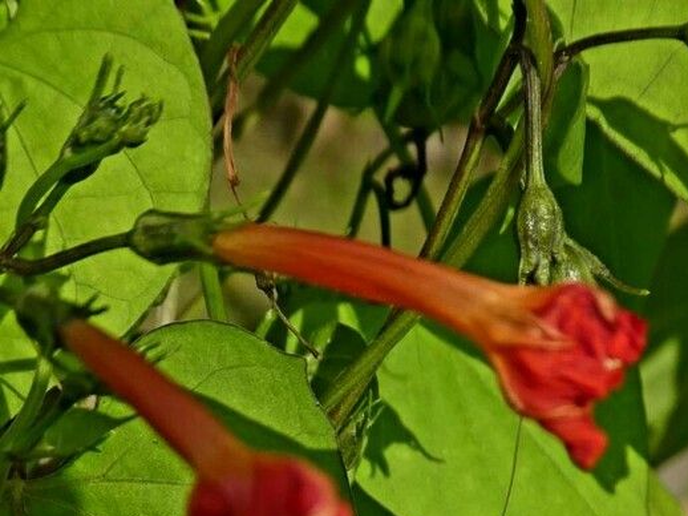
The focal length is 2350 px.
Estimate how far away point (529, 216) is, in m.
0.22
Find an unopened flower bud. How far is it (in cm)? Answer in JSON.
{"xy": [223, 466], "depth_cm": 17.3}
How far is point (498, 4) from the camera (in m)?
0.26
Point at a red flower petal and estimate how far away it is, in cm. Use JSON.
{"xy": [268, 515], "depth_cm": 17.0}
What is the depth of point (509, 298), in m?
0.19
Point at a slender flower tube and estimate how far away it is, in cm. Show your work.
Location: (490, 313)
Edge pixels: (219, 233), (622, 381)
Size in pixels = sqrt((622 - 219)^2 + (381 - 233)^2) = 429 px
Actual size ≈ 3.4 cm
Depth = focal length * actual size / size in pixels = 2350 * 3.4 / 429 = 18.6 cm
